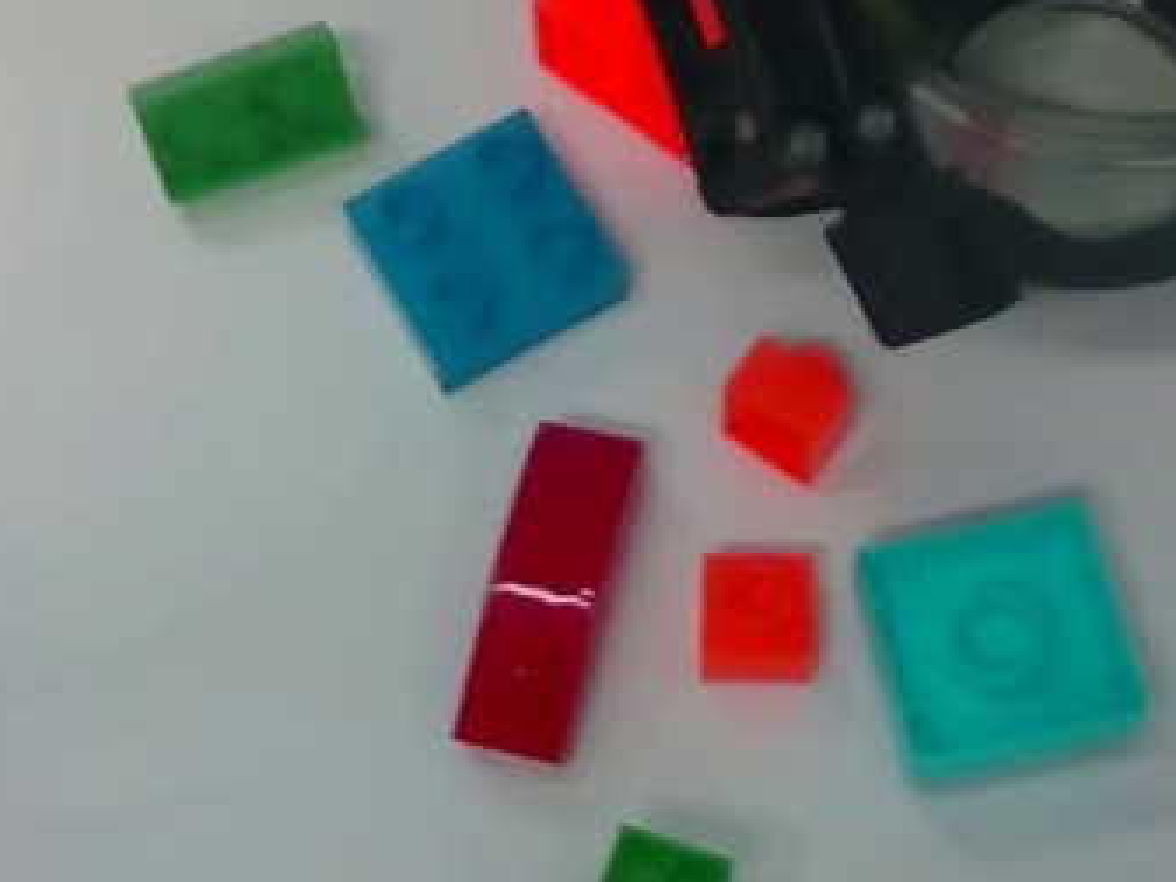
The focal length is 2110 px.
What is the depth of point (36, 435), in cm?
32.1
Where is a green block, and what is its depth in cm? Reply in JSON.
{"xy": [239, 117], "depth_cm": 32.6}
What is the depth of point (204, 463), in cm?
31.7
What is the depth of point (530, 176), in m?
0.32
